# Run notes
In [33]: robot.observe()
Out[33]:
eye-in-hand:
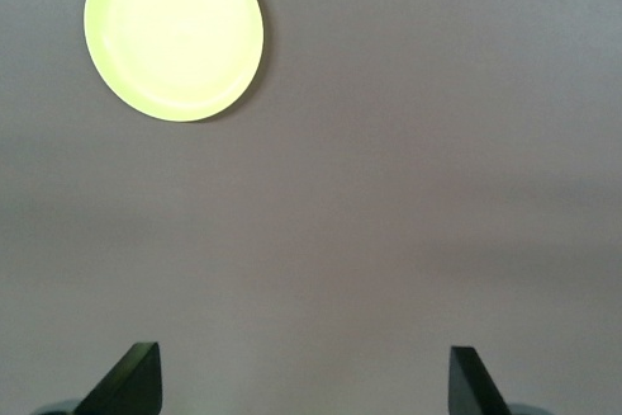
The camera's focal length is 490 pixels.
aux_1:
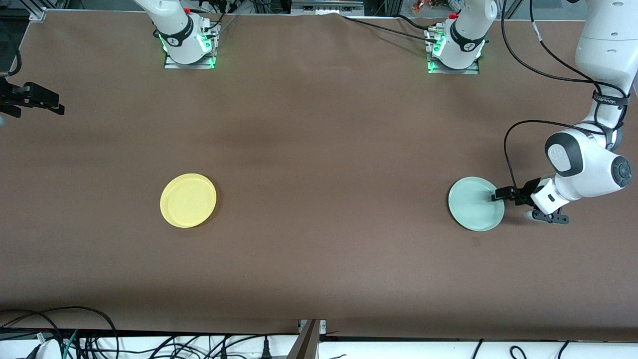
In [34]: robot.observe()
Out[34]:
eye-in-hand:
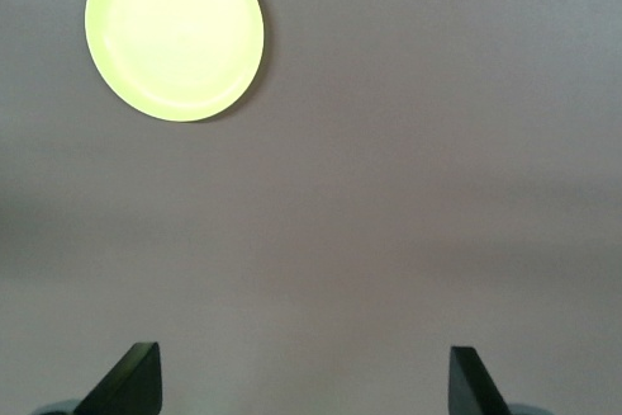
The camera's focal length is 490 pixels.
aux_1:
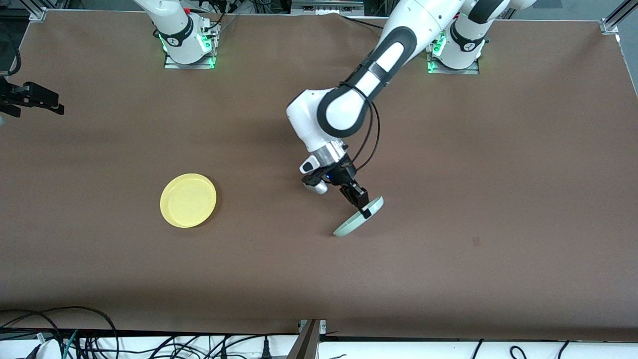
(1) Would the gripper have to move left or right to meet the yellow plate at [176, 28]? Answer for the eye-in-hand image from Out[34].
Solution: Left.
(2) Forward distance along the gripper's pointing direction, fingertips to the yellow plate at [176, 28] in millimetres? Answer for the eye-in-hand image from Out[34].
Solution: Approximately 374 mm.
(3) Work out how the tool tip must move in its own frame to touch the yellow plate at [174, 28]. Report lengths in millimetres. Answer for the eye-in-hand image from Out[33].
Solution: Left: 163 mm, up: 176 mm, forward: 374 mm.
